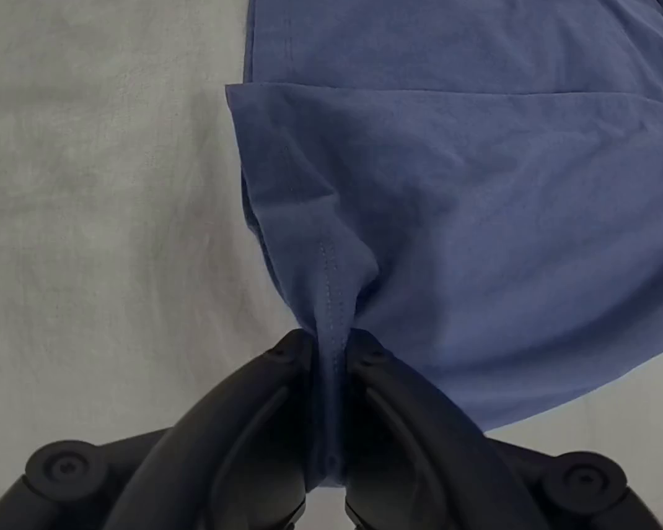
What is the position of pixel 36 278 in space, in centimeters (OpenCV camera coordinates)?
(-14.2, 1.5, 13.2)

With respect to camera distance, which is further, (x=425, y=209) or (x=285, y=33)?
(x=285, y=33)

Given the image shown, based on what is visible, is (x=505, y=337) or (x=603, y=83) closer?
(x=505, y=337)

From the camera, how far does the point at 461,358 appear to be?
126 millimetres

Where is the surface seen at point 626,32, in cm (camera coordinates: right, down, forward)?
(22.6, -15.8, 15.8)

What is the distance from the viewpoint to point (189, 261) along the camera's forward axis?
0.137 metres

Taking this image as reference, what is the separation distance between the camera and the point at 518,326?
12.9 cm

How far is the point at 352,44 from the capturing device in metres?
0.152

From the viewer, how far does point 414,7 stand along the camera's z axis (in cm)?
15.6

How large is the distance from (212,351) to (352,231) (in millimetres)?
72

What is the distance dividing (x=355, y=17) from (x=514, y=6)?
0.109 m

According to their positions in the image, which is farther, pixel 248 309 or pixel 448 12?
pixel 448 12

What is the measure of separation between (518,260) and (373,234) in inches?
2.45

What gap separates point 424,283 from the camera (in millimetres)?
125

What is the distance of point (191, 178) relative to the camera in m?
0.143

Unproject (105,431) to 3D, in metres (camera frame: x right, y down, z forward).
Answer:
(-0.095, 0.078, 0.124)

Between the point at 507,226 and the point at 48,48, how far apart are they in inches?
11.67

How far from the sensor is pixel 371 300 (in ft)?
0.412

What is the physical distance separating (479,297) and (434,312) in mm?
20

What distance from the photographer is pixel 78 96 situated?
0.486ft

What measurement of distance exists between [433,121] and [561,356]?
0.118 meters
